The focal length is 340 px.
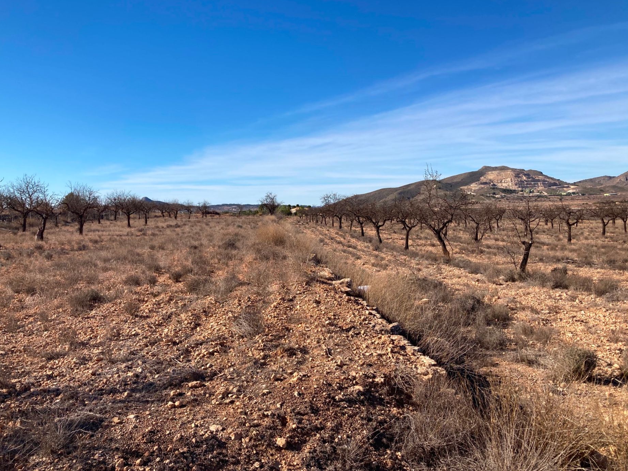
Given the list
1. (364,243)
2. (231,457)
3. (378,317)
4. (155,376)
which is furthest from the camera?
(364,243)

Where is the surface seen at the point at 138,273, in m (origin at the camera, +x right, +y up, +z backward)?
(-5.51, -1.20, -10.47)

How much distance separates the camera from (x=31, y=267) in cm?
1181

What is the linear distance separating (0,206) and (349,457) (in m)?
27.4

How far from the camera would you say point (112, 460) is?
2744 millimetres

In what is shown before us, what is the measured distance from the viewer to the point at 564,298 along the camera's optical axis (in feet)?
32.9

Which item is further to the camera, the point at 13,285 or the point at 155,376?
the point at 13,285

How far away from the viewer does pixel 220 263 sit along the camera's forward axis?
11.9 metres

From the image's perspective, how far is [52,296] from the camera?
809cm

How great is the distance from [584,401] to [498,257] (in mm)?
15663

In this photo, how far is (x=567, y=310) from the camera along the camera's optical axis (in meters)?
8.87

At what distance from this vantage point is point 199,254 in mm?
13701

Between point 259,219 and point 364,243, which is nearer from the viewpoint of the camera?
point 364,243

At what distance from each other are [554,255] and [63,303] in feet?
70.7

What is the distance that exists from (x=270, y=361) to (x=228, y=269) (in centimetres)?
629

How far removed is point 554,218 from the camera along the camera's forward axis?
102ft

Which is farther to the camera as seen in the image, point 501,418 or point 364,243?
point 364,243

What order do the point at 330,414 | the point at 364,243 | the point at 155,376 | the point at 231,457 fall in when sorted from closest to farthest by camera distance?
the point at 231,457 → the point at 330,414 → the point at 155,376 → the point at 364,243

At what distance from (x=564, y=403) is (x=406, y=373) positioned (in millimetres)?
1583

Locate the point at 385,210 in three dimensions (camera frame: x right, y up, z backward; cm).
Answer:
(631, 217, -2965)

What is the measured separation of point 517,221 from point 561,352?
4111 centimetres

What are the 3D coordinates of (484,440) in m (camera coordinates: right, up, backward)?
(1.58, -1.90, -3.10)

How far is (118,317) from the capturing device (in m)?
6.77
